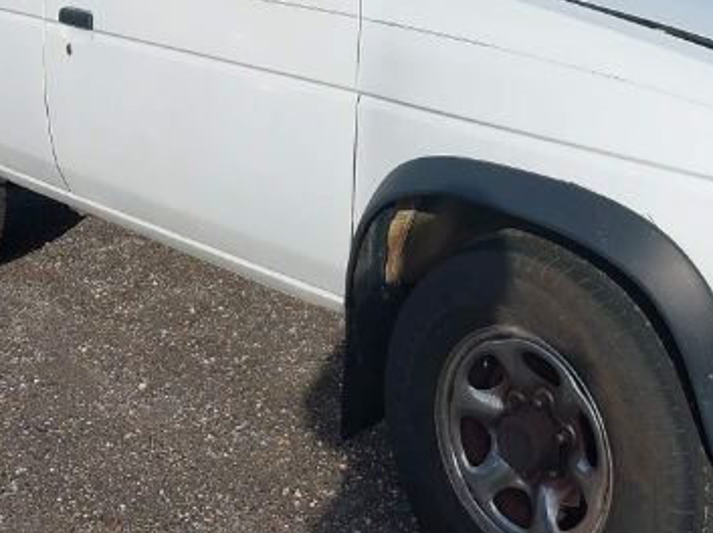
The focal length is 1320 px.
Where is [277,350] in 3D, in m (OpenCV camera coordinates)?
(-0.26, 0.28, 4.56)

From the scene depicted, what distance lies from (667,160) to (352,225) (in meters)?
0.96

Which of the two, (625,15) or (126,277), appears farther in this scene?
(126,277)

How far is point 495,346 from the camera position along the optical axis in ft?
9.38

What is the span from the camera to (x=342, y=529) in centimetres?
345

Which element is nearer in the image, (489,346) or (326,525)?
(489,346)

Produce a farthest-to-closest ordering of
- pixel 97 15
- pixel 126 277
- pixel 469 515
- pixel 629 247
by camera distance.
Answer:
1. pixel 126 277
2. pixel 97 15
3. pixel 469 515
4. pixel 629 247

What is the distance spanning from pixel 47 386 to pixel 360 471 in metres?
1.16

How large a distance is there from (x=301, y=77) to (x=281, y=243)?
47cm

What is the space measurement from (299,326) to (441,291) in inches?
74.1

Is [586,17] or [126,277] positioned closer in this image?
[586,17]

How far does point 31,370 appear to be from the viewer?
4.44 metres

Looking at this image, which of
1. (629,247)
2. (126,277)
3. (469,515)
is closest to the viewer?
(629,247)

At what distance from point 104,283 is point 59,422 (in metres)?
1.20

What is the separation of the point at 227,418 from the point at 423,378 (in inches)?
46.7

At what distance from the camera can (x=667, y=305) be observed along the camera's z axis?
2.47m

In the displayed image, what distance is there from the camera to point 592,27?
2632 millimetres

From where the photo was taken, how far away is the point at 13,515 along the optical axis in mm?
3560

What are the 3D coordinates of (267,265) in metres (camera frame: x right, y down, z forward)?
(-0.23, -0.01, 3.60)

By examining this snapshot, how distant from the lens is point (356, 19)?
309cm

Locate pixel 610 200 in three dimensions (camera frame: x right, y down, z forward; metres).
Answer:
(0.50, -0.13, 2.58)

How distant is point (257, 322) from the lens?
15.8ft

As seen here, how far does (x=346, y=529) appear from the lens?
11.3 ft
